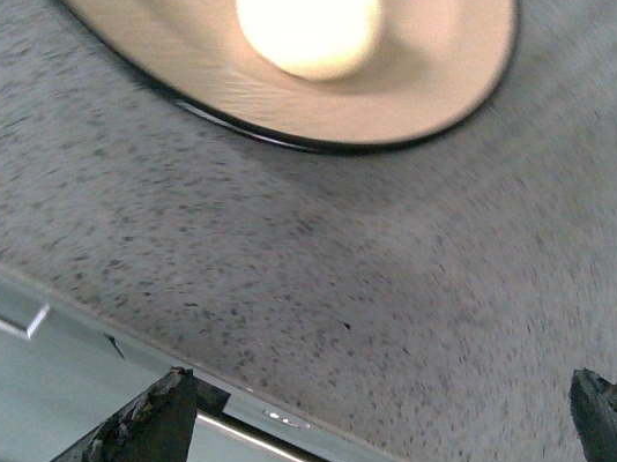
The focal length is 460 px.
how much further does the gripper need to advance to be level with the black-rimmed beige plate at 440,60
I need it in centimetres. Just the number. 15.7
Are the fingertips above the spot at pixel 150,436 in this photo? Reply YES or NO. YES
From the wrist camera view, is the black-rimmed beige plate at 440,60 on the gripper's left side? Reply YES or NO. NO
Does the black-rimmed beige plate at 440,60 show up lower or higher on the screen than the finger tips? higher
